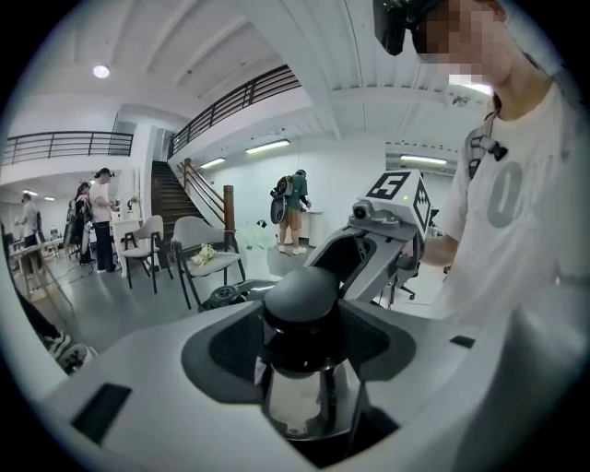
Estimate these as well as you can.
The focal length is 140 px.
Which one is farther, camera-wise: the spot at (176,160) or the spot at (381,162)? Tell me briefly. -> It would be the spot at (176,160).
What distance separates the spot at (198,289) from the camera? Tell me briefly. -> The camera is 1.31 m from the spot at (198,289).
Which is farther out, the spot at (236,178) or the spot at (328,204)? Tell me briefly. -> The more distant is the spot at (236,178).
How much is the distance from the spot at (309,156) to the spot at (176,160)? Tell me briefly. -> I'd say 4.12 m.
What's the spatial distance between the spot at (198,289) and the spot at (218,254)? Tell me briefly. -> Somewhere around 0.67 m.
